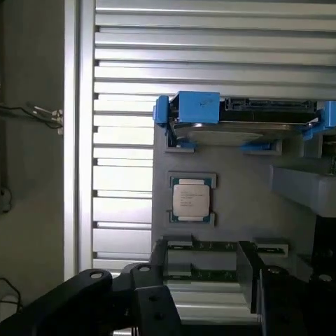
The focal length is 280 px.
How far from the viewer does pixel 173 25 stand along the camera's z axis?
0.329m

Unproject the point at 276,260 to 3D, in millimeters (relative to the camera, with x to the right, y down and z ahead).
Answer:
(132, 112, 325)

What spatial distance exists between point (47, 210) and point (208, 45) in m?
1.090

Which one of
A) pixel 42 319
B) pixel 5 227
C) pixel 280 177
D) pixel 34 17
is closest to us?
pixel 42 319

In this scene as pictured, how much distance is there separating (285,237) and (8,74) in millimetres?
1251

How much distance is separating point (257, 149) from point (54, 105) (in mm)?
1050

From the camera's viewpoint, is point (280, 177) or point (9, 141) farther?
point (9, 141)

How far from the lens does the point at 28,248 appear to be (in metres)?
1.221

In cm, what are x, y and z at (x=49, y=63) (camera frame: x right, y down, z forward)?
(-48.6, -42.7, 114.8)

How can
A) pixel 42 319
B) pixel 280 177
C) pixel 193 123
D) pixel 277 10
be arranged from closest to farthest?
1. pixel 42 319
2. pixel 193 123
3. pixel 280 177
4. pixel 277 10

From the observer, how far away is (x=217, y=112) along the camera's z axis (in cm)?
17.4

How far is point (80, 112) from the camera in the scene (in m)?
0.344

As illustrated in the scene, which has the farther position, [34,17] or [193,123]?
[34,17]

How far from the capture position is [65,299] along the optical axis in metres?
0.086

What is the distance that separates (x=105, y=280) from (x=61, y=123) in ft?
3.778

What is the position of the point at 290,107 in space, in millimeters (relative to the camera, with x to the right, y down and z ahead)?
(80, -40, 176)

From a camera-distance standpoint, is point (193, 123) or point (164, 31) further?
point (164, 31)

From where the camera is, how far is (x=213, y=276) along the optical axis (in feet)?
1.060

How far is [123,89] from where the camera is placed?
339mm

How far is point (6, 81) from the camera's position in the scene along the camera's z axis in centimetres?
116.5

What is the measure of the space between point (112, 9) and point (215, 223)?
0.936 feet

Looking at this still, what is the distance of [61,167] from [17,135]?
230 mm

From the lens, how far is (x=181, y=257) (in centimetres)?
33.3
